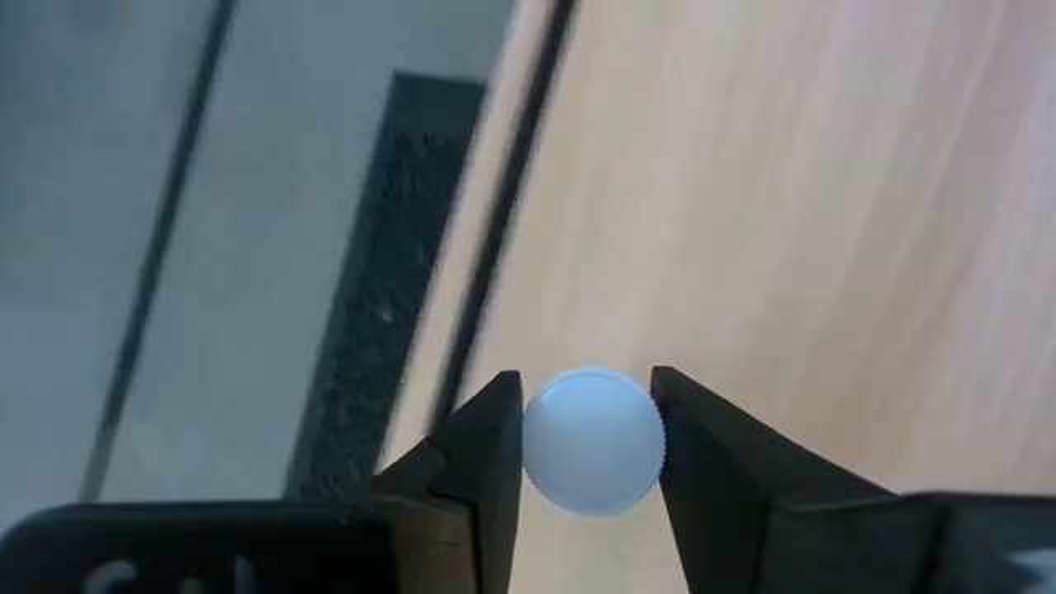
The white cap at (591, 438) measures 2.4 cm across.
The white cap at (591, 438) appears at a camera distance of 9.2 cm.
